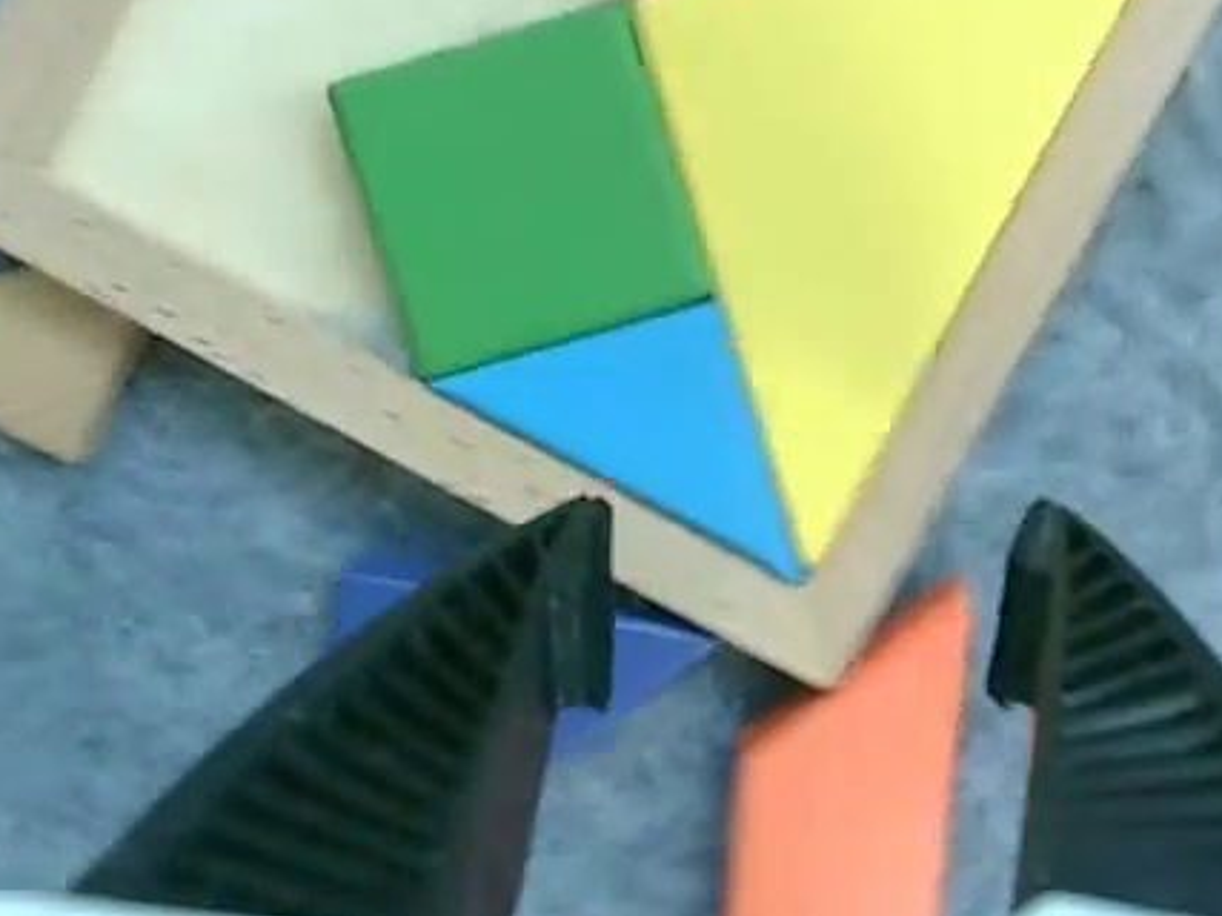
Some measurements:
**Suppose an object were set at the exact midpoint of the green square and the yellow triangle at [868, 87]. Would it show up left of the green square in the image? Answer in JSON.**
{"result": "no"}

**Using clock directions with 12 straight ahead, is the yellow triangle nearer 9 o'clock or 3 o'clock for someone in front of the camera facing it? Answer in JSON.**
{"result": "9 o'clock"}

